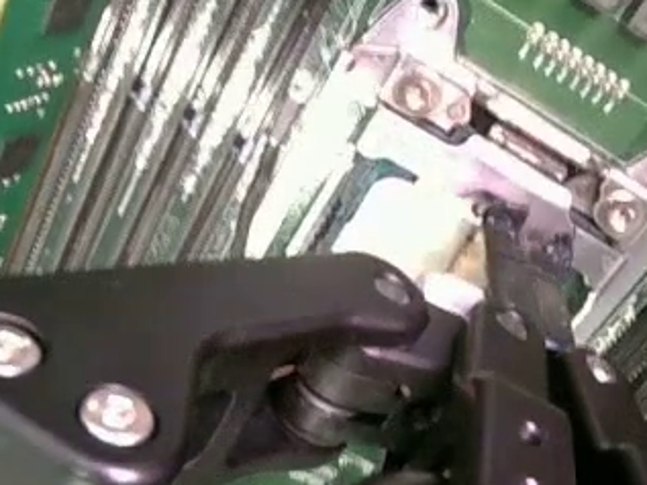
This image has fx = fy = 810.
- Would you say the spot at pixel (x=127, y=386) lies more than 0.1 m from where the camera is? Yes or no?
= No.
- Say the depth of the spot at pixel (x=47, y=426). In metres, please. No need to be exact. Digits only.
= 0.07
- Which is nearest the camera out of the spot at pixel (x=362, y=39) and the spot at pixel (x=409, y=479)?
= spot at pixel (x=409, y=479)
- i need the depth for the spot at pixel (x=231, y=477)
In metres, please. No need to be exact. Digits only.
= 0.10
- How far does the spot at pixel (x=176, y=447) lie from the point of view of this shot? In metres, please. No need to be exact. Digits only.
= 0.07
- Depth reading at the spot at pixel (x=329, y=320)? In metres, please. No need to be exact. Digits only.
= 0.10
